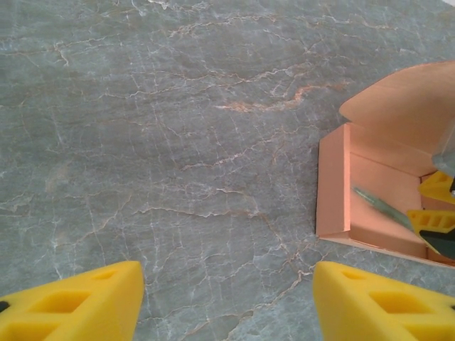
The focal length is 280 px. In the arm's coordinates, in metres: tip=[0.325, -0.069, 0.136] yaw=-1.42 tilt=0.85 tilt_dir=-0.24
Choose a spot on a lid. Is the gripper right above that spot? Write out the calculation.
Lid: at (408, 108)
Where the gripper would land: (161, 268)
Error right in the picture ≈ 0.167 m
Error up in the picture ≈ 0.117 m
Picture right, in the arm's axes = (cos(yaw), sin(yaw)) = (cos(-1.42), sin(-1.42)) = (0.150, -0.989)
Picture up, in the arm's axes = (-sin(yaw), cos(yaw)) = (0.989, 0.150)
Move = error right × picture right + error up × picture up = 0.167 × (0.150, -0.989) + 0.117 × (0.989, 0.150) = (0.141, -0.148) m
New position = tip + move = (0.325, -0.069) + (0.141, -0.148) = (0.466, -0.217) m
Distance to move = √(0.141² + (-0.148)²) = 0.204 m
Lined up (within 0.02 m)? 0.204 ≥ 0.02, so no
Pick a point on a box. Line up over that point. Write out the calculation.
Box: at (378, 153)
Where the gripper would land: (161, 268)
Error right in the picture ≈ 0.220 m
Error up in the picture ≈ 0.115 m
Picture right, in the arm's axes = (cos(yaw), sin(yaw)) = (cos(-1.42), sin(-1.42)) = (0.150, -0.989)
Picture up, in the arm's axes = (-sin(yaw), cos(yaw)) = (0.989, 0.150)
Move = error right × picture right + error up × picture up = 0.220 × (0.150, -0.989) + 0.115 × (0.989, 0.150) = (0.147, -0.200) m
New position = tip + move = (0.325, -0.069) + (0.147, -0.200) = (0.472, -0.269) m
Distance to move = √(0.147² + (-0.200)²) = 0.248 m
Lined up already (within 0.02 m)? 0.248 ≥ 0.02, so no
